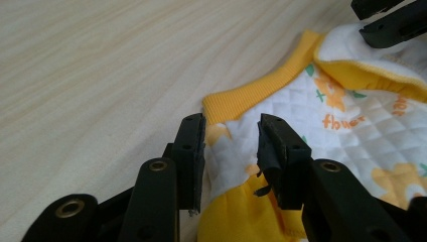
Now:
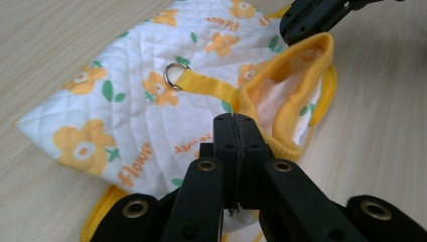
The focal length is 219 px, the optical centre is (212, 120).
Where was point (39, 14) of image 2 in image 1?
[204, 49]
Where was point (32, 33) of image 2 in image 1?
[198, 79]
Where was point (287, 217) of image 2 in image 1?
on the gripper
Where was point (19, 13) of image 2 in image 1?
[183, 45]
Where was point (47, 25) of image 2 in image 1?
[213, 68]
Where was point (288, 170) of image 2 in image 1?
on the gripper
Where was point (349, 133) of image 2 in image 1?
out of view
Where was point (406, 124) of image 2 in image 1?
out of view
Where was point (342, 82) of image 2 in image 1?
out of view
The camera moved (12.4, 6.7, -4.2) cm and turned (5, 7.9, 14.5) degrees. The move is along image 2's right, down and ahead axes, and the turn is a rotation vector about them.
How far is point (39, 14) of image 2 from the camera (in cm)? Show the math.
Match in image 1: (204, 49)
Lens distortion: small
With the camera's turn undone = (204, 49) rotated by (-5, -7.9, -14.5) degrees = (159, 76)
Parallax in x = 159 − 39 = 120 px
Pixels from centre = 159 − 212 = -53 px
Depth = (focal length × move right − pixels from centre × move ahead) / parallax = (219 × 12.4 − (-53) × (-4.2)) / 120 = (2715.6 − 222.6) / 120 = 2493 / 120 = 20.8 cm
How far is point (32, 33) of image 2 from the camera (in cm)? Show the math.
Match in image 1: (198, 79)
Lens distortion: small
With the camera's turn undone = (198, 79) rotated by (-5, -7.9, -14.5) degrees = (160, 106)
Parallax in x = 160 − 32 = 128 px
Pixels from centre = 160 − 212 = -52 px
Depth = (focal length × move right − pixels from centre × move ahead) / parallax = (219 × 12.4 − (-52) × (-4.2)) / 128 = (2715.6 − 218.4) / 128 = 2497.2 / 128 = 19.5 cm
